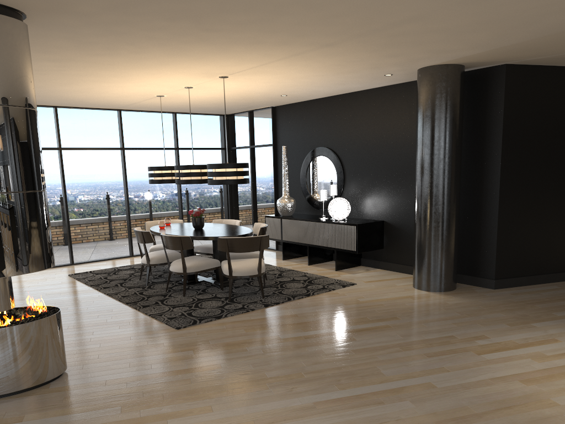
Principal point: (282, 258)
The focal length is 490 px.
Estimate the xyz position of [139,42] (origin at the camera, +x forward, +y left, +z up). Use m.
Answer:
(4.35, 1.28, 1.93)

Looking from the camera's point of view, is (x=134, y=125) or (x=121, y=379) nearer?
(x=121, y=379)

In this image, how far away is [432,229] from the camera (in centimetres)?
605

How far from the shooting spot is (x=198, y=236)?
624 cm

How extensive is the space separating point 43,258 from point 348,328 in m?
2.84

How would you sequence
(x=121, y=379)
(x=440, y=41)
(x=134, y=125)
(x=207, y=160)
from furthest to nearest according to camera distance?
(x=207, y=160), (x=134, y=125), (x=440, y=41), (x=121, y=379)

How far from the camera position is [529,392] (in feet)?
11.2

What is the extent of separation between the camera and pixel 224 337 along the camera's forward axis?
4.73m

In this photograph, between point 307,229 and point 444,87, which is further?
point 307,229

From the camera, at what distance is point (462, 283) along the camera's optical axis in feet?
21.5

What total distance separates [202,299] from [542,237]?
175 inches

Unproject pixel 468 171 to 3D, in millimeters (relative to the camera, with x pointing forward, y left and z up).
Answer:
(6290, -2398, 1119)

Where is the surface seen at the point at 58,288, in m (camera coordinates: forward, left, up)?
(6.97, 3.21, -0.43)

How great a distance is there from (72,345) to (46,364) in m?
0.89

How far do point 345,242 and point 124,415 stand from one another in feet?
15.5

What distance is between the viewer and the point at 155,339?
4737 mm

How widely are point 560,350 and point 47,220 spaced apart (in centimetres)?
433

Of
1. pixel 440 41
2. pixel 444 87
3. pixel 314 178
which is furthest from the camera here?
pixel 314 178

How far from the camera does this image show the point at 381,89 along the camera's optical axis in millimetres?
7169

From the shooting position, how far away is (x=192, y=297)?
242 inches

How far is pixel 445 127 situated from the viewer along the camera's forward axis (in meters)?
5.80

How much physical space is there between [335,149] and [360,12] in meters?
4.38

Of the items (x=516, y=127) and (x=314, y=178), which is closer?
(x=516, y=127)
